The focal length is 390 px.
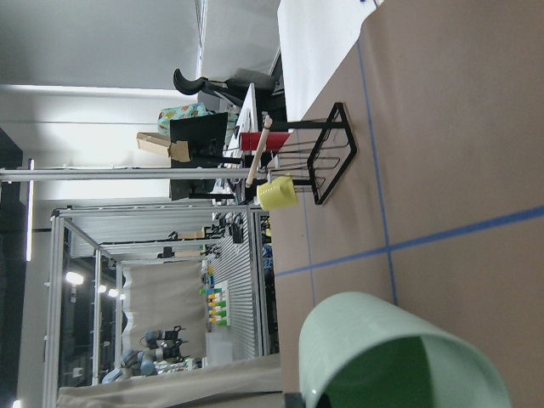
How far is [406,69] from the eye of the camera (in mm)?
622

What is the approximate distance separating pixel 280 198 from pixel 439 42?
0.489 meters

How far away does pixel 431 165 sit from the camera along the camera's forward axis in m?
0.562

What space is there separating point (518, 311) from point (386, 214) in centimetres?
28.4

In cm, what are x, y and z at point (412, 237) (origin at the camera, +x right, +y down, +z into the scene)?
(21.6, 5.4, 60.3)

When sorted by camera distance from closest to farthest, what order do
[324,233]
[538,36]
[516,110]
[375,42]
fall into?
[538,36], [516,110], [375,42], [324,233]

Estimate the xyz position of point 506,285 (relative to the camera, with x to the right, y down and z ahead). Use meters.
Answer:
(0.260, 0.092, 0.435)

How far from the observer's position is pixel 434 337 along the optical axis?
0.566ft

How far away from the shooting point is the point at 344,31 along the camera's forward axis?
0.987 metres

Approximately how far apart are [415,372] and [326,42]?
1045mm

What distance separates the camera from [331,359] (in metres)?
0.142

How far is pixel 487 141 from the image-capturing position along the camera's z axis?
46.3 cm

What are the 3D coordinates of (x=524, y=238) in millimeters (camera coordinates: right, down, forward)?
(267, 38, 414)

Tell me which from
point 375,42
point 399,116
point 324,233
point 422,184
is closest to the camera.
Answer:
point 422,184

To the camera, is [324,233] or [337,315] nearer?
[337,315]

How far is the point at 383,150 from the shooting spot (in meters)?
0.691

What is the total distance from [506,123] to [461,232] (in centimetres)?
14.3

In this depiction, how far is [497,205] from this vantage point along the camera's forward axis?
0.448 m

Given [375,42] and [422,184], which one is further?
[375,42]

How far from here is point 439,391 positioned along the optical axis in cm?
18.7

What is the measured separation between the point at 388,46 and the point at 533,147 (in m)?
0.353

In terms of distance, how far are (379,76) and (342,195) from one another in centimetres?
25.6

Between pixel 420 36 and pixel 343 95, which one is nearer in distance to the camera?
pixel 420 36
